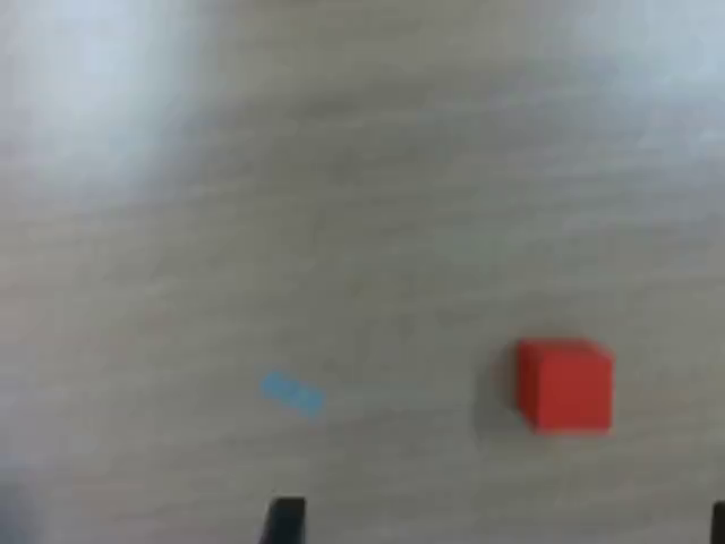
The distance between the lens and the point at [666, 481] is 26.4 centimetres.
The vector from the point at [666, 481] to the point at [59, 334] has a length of 22.8 centimetres.
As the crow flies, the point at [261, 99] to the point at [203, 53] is 2.4 centimetres.
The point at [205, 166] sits 24.0 centimetres from the camera.
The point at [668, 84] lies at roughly 25.1 centimetres from the camera.
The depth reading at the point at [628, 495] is 26.3 centimetres.
